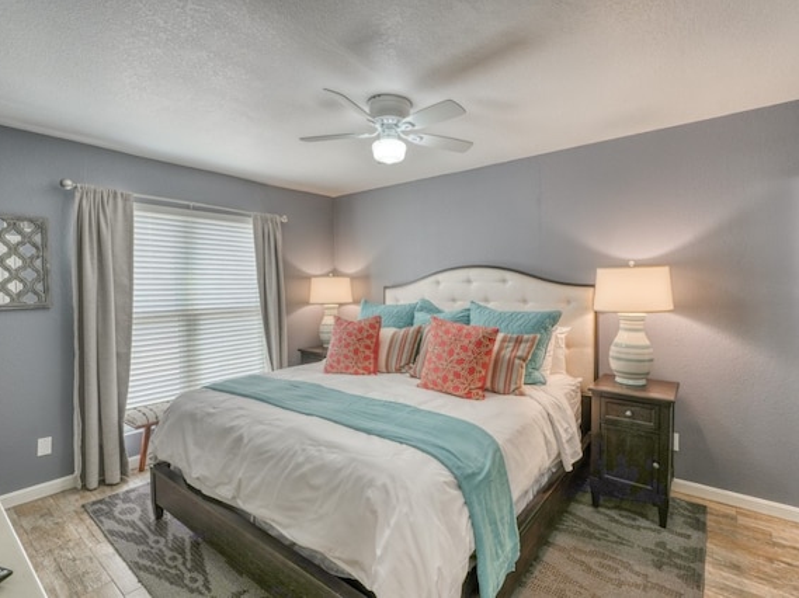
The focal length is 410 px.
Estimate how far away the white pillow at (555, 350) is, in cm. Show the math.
Edge pixels: (570, 327), (545, 381)
Actual span: about 43.6 cm
Span in the image = sqrt((570 - 545)^2 + (381 - 327)^2) = 60 px
Distance = focal length * actual span / span in the image = 410 * 43.6 / 60 = 297.9 cm
